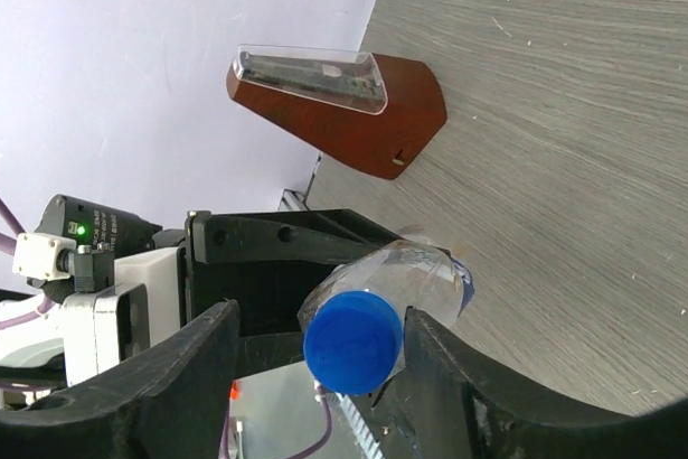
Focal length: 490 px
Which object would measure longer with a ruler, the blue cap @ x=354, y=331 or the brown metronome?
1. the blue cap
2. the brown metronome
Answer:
2
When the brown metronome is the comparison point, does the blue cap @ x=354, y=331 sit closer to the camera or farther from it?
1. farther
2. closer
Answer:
2
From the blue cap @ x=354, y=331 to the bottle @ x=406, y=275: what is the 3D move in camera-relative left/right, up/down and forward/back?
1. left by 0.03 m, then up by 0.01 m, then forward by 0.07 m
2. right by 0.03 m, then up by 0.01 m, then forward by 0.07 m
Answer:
2
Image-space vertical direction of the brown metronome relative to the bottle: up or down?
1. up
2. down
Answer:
1
